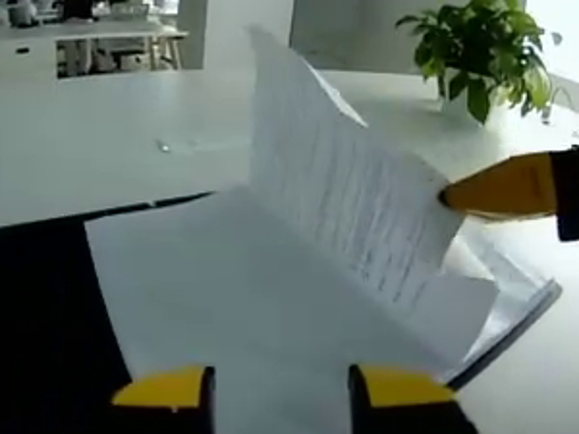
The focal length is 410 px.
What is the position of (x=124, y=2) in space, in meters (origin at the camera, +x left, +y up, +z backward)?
(1.986, 2.532, -4.088)

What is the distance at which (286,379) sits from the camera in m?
0.239

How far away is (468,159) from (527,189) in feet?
1.883

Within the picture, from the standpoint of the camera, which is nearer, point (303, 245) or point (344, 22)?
point (303, 245)

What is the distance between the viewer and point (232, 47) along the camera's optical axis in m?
2.771

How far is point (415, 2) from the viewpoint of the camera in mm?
2644

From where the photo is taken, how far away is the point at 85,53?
3.664 meters

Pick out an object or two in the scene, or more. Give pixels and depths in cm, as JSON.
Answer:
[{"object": "green potted plant", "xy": [493, 45], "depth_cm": 76.1}]

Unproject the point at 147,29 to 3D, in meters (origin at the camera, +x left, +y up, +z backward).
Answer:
(0.954, 1.240, -2.397)

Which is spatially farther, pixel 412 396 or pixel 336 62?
pixel 336 62

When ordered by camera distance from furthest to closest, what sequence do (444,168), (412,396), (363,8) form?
(363,8) → (444,168) → (412,396)

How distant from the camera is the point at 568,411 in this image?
0.713 ft

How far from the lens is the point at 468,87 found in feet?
2.672

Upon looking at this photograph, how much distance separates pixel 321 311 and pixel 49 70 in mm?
2278

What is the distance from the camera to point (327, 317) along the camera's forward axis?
0.290 m

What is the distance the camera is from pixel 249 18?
272.3 centimetres

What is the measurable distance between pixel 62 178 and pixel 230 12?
260.3 cm

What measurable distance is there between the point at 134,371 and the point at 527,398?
10.49 inches
